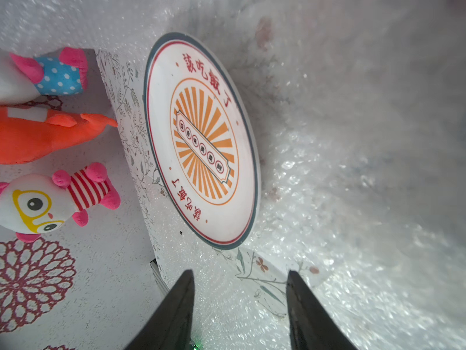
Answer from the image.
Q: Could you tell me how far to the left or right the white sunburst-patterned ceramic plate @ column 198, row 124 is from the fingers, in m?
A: 0.040 to the left
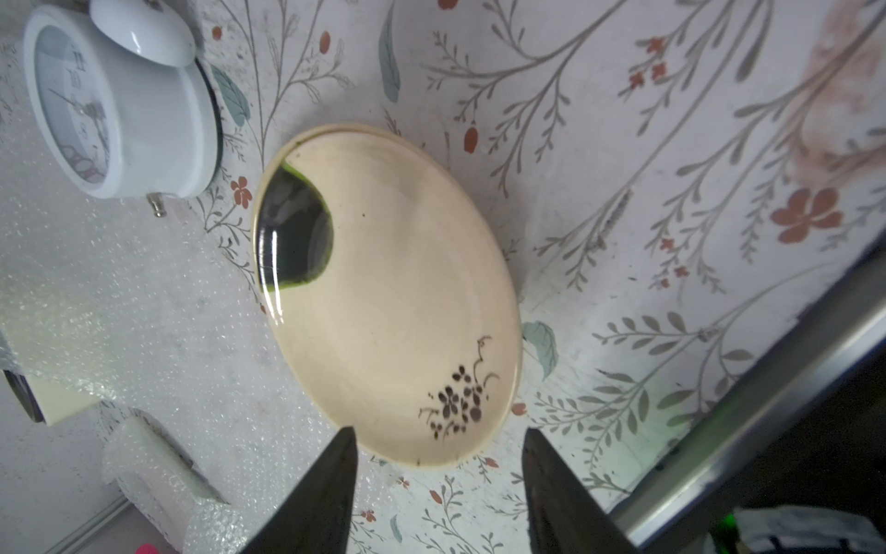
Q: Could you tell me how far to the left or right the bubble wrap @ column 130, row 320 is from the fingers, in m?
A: 0.334 to the left
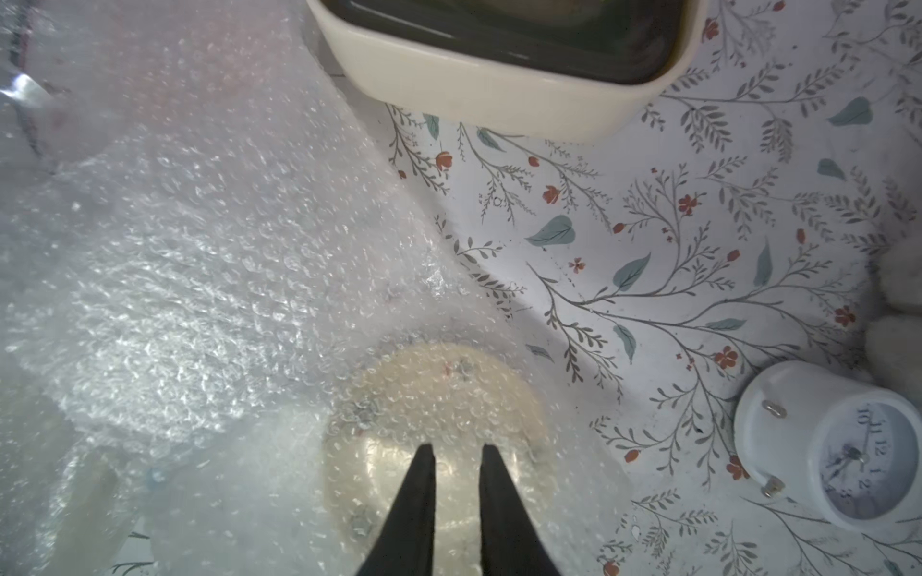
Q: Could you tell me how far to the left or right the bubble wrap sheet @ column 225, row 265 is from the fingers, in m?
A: 0.137 to the left
